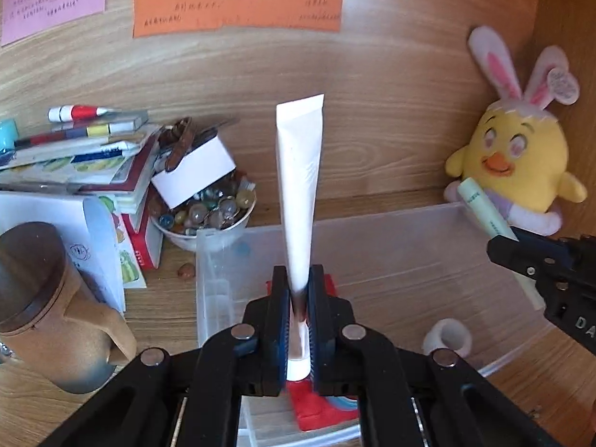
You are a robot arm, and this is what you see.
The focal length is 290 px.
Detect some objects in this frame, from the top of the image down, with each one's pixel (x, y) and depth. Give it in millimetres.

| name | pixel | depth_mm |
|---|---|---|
| yellow plush toy | [517, 151] | 271 |
| white small box | [205, 165] | 246 |
| bowl of marbles | [226, 205] | 270 |
| white tape roll | [450, 333] | 203 |

